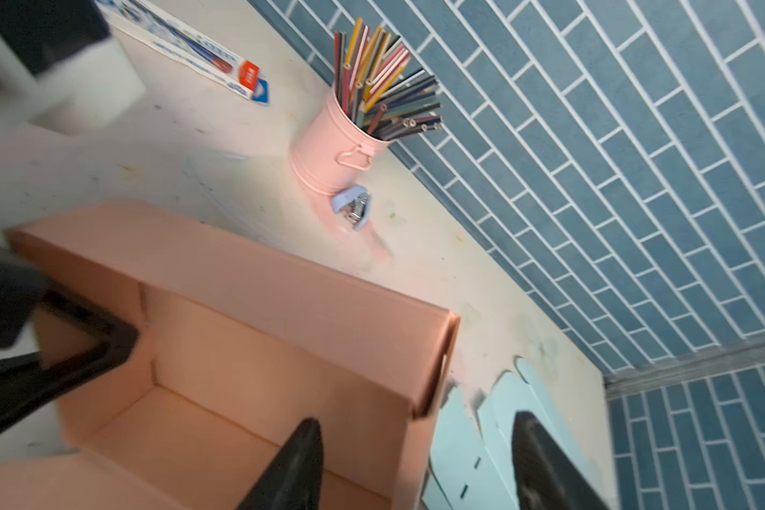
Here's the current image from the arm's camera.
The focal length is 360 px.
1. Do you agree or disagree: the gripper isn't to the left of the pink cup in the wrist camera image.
Agree
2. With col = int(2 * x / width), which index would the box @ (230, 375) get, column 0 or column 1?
Column 0
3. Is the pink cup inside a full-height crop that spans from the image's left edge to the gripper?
Yes
